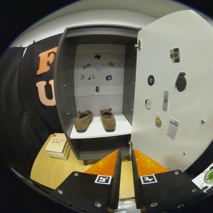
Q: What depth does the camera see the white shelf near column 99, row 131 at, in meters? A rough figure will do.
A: Estimated at 0.48 m.
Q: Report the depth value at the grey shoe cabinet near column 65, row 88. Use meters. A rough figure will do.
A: It's 0.46 m away.
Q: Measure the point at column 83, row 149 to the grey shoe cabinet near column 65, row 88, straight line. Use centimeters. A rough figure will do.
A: Looks like 45 cm.
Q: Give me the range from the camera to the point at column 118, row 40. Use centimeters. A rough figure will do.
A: It's roughly 45 cm from the lens.
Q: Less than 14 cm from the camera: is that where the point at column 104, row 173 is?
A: Yes.
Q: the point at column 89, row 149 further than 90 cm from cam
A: No.
